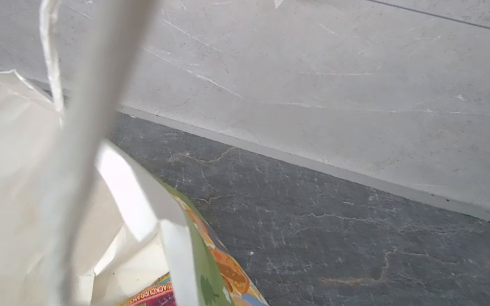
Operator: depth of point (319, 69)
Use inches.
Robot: 18.7 in.
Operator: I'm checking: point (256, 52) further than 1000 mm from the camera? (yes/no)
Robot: No.
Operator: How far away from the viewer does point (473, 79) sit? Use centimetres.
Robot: 46.2 cm.
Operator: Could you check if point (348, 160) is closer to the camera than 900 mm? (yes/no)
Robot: Yes.
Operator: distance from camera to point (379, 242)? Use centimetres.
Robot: 47.5 cm.
